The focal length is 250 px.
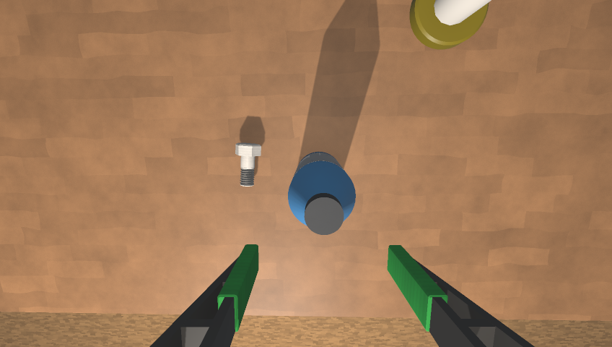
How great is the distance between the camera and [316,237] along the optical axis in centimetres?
38.3

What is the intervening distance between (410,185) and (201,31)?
36.3 cm

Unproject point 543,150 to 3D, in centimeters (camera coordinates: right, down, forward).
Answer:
(33.5, -3.3, 35.1)

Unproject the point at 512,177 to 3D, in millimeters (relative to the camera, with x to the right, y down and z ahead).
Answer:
(298, 6, 359)

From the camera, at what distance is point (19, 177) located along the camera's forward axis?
380 mm

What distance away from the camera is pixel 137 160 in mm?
370

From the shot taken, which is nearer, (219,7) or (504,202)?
(219,7)

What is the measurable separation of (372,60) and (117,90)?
1.185ft

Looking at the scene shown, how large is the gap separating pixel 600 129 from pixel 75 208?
30.60 inches

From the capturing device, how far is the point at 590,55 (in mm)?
328

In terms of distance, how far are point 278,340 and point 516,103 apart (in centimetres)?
167.8

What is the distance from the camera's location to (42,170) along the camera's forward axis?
0.377 meters

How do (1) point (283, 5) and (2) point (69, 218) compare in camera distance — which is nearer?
(1) point (283, 5)

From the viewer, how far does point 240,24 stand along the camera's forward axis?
0.333 m

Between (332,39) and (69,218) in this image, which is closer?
(332,39)

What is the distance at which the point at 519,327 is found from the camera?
144.7 cm

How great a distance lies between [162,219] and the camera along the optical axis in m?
0.385
